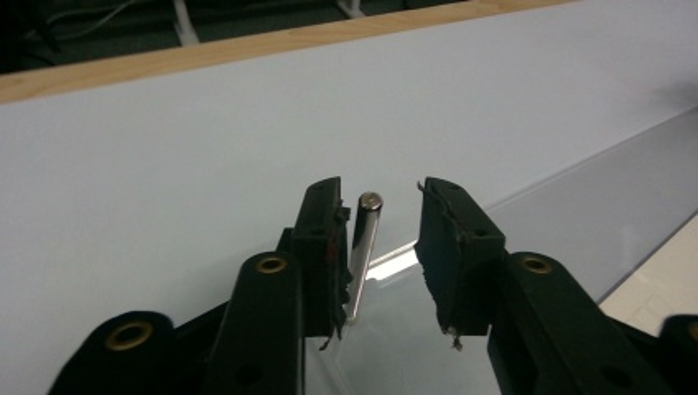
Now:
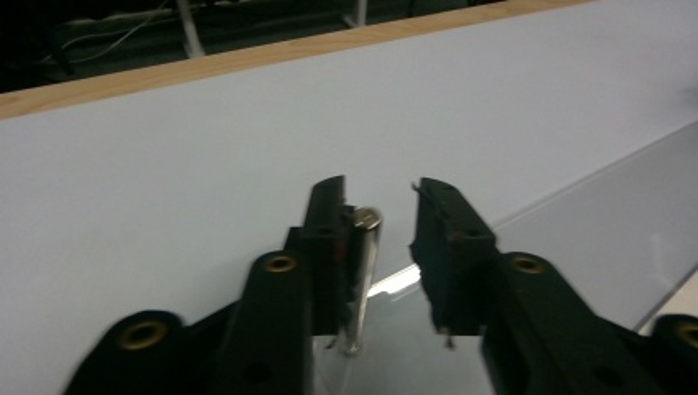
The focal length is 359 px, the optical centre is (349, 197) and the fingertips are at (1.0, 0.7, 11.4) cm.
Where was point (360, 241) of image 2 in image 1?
[364, 220]
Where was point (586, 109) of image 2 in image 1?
[574, 106]
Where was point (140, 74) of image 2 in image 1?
[139, 60]
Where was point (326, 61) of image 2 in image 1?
[325, 53]
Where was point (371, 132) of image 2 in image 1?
[367, 125]
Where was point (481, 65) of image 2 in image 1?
[474, 60]
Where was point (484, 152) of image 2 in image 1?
[476, 144]
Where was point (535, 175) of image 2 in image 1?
[522, 166]
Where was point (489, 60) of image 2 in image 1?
[482, 56]
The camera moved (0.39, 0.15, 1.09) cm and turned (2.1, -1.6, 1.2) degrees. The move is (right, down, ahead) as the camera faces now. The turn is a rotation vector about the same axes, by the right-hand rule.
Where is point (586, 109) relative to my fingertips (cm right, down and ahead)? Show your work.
Same point in image 1: (574, 106)
Lens distortion: small
Corrected for the turn = (574, 106) rotated by (-2.1, 1.6, -1.2) degrees = (584, 114)
Parallax in y = 114 − 109 = 5 px, too small to triangulate
Estimated depth ≈ 23.4 cm
Right of the camera ≈ 15.7 cm
Down from the camera ≈ -5.8 cm
From the fingertips = (right, down, depth) − fingertips = (15.7, -5.8, 23.4) − (1.0, 0.7, 11.4) = (14.7, -6.5, 12.0) cm
Would closing now pinch that exact spot? no
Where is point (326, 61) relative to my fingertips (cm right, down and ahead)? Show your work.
Same point in image 1: (325, 53)
Lens distortion: small
Corrected for the turn = (325, 53) rotated by (-2.1, 1.6, -1.2) degrees = (332, 69)
Parallax in y = 69 − 61 = 8 px, too small to triangulate
Estimated depth ≈ 25.6 cm
Right of the camera = (x − centre x) × depth ÷ focal length = (326 − 349) × 25.6 ÷ 359 = -1.6 cm
Down from the camera = (y − centre y) × depth ÷ focal length = (61 − 197) × 25.6 ÷ 359 = -9.7 cm
From the fingertips = (right, down, depth) − fingertips = (-1.6, -9.7, 25.6) − (1.0, 0.7, 11.4) = (-2.6, -10.4, 14.2) cm
Would closing now pinch that exact spot? no
